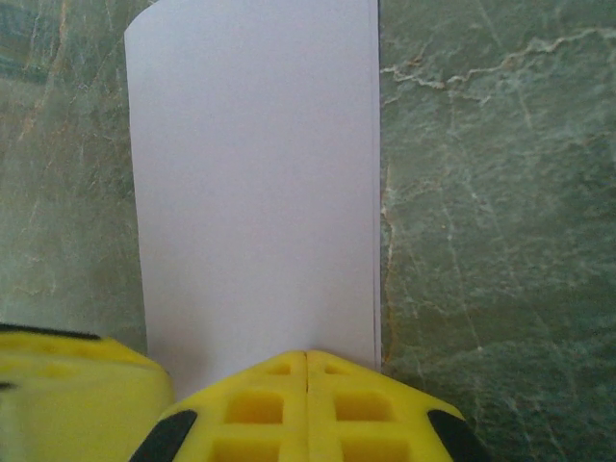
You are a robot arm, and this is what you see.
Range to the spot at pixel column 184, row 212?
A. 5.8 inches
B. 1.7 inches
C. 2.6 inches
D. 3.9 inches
D.
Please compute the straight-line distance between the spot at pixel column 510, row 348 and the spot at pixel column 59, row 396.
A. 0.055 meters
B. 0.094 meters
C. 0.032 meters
B.
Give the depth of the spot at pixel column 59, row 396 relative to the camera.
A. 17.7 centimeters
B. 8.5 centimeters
B.
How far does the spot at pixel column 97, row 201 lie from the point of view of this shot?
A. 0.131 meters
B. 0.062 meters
A.
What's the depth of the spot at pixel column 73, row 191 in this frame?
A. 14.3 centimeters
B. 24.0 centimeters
A.
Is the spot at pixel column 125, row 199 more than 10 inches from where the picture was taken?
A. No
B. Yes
A.
